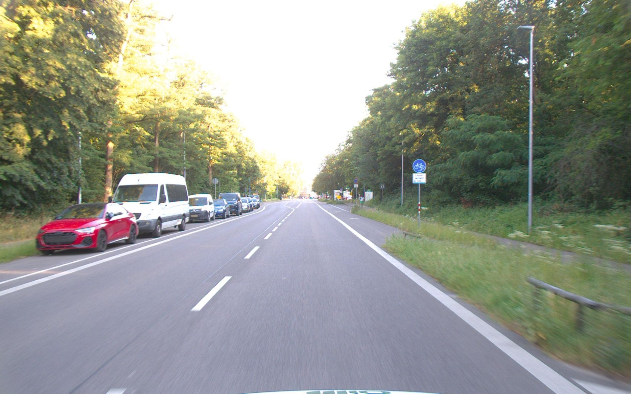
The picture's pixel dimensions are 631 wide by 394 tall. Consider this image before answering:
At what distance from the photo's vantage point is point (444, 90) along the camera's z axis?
41474 millimetres

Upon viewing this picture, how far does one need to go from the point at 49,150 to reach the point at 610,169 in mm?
24314

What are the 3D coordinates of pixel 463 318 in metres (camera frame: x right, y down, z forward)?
(1.78, 1.48, 6.60)

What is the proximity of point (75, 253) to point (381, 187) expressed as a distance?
191ft

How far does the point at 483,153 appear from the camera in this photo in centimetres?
3171

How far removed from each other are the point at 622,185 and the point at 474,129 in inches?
353

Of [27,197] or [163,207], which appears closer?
[163,207]

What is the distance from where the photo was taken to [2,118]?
22.1 metres

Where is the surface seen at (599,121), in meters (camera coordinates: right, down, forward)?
(12.31, -3.03, 23.42)

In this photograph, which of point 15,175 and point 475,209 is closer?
point 15,175

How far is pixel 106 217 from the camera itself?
53.3 ft

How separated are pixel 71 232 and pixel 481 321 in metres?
12.6

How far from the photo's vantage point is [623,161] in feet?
71.4

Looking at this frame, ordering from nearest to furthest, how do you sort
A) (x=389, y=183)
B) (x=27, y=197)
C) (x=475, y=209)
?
(x=27, y=197), (x=475, y=209), (x=389, y=183)

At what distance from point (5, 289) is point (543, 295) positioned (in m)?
8.28

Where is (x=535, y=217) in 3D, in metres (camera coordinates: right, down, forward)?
(9.19, 0.95, 22.73)

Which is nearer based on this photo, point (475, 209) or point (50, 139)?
point (50, 139)

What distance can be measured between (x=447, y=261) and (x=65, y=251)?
11395mm

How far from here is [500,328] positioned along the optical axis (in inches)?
243

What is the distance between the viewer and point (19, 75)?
24072mm

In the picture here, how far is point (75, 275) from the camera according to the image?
33.9 feet

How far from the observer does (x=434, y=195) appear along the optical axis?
4249 cm

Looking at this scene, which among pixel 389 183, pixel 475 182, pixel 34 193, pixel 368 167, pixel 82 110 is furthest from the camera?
pixel 368 167
